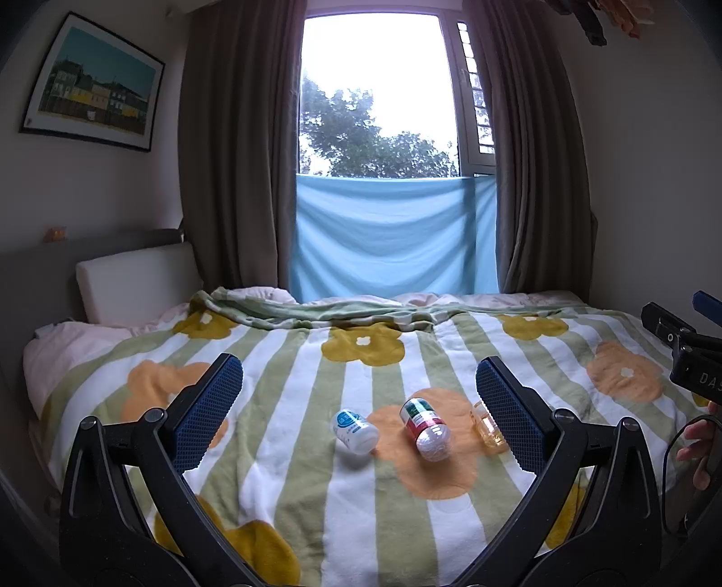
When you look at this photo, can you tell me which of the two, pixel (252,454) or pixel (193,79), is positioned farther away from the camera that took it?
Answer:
pixel (193,79)
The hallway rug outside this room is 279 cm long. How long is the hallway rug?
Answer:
The hallway rug is 279 cm long.
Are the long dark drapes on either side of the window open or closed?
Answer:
Open
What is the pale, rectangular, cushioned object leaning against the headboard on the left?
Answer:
Pillow
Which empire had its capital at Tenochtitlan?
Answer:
The Aztec Empire
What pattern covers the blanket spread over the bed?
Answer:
Stripes with large flowers
